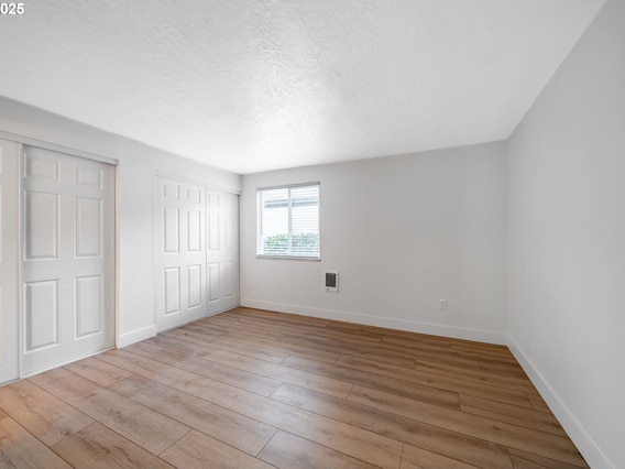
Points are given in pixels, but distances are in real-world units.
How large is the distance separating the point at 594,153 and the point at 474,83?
3.02ft

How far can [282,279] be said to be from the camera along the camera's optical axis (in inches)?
163

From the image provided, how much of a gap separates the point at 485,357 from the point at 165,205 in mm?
4345

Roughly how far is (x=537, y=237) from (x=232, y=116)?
2.94m

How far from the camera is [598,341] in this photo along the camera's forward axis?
118 cm

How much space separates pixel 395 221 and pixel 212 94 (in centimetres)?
257

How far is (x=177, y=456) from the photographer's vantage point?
1.43m

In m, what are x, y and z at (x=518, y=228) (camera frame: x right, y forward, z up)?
(2.16, 2.34, 0.06)

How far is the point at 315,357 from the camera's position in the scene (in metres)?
2.56

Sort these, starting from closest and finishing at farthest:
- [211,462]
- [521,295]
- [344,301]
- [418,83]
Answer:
1. [211,462]
2. [418,83]
3. [521,295]
4. [344,301]

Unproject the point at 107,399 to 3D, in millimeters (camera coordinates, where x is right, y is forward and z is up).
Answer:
(-1605, 1994, -1304)

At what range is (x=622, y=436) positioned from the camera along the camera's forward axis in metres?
1.01

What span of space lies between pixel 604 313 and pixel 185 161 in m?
4.40

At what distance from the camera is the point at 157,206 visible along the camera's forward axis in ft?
10.9

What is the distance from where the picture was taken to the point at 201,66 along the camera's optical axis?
167 cm

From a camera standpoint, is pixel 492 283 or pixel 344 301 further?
pixel 344 301

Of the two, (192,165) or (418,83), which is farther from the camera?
(192,165)

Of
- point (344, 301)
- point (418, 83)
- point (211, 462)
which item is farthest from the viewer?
point (344, 301)

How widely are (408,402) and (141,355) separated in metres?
2.76

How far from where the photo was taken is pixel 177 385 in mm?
2138

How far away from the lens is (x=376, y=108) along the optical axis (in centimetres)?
212

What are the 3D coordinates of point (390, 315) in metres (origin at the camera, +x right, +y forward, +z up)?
(1.13, 3.32, -1.15)
